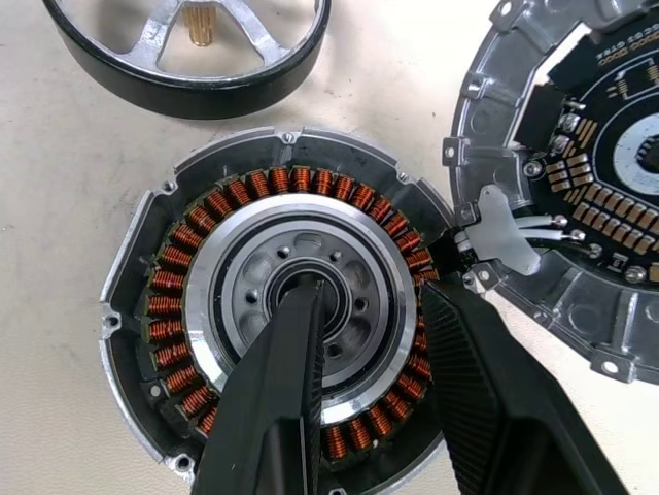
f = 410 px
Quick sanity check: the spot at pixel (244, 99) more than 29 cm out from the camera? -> No
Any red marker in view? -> No
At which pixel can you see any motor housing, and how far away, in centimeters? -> (247, 322), 10 cm
